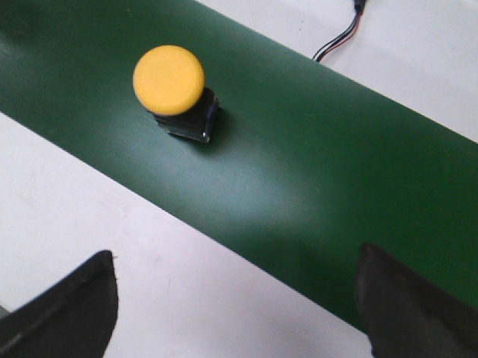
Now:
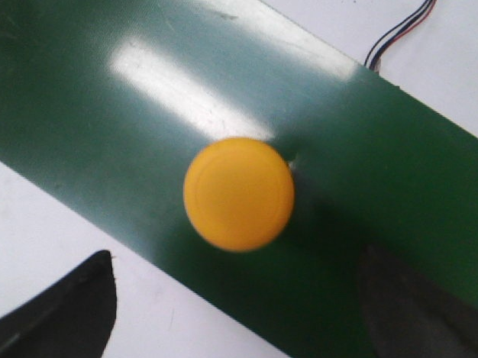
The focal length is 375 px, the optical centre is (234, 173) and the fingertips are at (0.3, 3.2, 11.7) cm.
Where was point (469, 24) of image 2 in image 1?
[386, 39]
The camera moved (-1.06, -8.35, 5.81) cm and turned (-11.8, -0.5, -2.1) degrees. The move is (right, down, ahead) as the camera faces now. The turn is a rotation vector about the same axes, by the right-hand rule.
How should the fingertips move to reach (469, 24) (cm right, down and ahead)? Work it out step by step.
In image 1: (386, 39)
Lens distortion: small
Without the rotation = (386, 39) rotated by (11.8, 0.5, 2.1) degrees = (412, -51)
Parallax in y = -51 − 24 = -75 px
Pixels from centre = -51 − 173 = -224 px
Depth = (focal length × move down − pixels from centre × move ahead) / parallax = (375 × (-8.35) − (-224) × 5.81) / (-75) = (-3131.25 − (-1301.44)) / (-75) = -1829.81 / (-75) = 24.4 cm
Right of the camera = (x − centre x) × depth / focal length = (469 − 234) × 24.4 / 375 = 15.3 cm
Down from the camera = (y − centre y) × depth / focal length = (24 − 173) × 24.4 / 375 = -9.7 cm
Offset = (right, down, depth) − fingertips = (15.3, -9.7, 24.4) − (0.3, 3.2, 11.7) = (15.0, -12.9, 12.7) cm
Between the fingers? no
